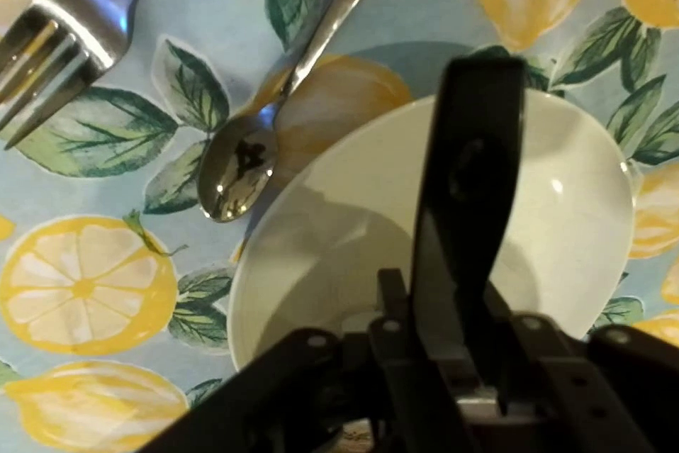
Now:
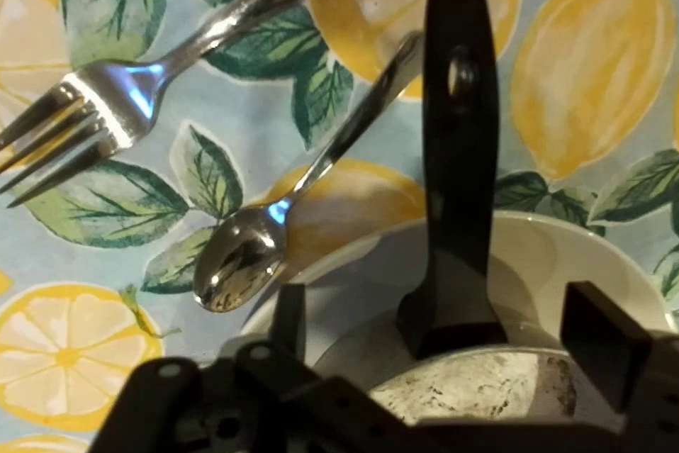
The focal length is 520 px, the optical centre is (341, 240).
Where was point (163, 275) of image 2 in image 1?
[163, 195]
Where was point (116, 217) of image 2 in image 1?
[107, 145]
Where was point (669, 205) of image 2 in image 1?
[619, 61]
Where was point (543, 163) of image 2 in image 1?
[506, 35]
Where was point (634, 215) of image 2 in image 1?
[589, 75]
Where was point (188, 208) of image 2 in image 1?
[177, 125]
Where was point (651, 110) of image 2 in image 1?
out of view
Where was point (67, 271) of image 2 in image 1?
[68, 206]
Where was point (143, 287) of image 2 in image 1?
[145, 210]
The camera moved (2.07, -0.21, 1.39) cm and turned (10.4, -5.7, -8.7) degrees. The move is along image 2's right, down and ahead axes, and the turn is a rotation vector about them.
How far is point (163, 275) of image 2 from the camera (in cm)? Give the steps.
Same point in image 1: (163, 195)
Lens distortion: small
With the camera's turn undone = (163, 195) rotated by (-10.4, 5.7, 8.7) degrees = (221, 268)
Disparity in x = 221 - 163 = 58 px
Pixels from centre = 221 - 341 = -120 px
Depth = (focal length * move right - pixels from centre * move ahead) / disparity = (520 * 2.07 - (-120) * 1.39) / 58 = (1076.4 - (-166.8)) / 58 = 1243.2 / 58 = 21.4 cm
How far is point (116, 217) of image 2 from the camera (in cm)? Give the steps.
Same point in image 1: (107, 145)
Lens distortion: small
With the camera's turn undone = (107, 145) rotated by (-10.4, 5.7, 8.7) degrees = (180, 213)
Disparity in x = 180 - 116 = 64 px
Pixels from centre = 180 - 341 = -161 px
Depth = (focal length * move right - pixels from centre * move ahead) / disparity = (520 * 2.07 - (-161) * 1.39) / 64 = (1076.4 - (-223.79)) / 64 = 1300.19 / 64 = 20.3 cm
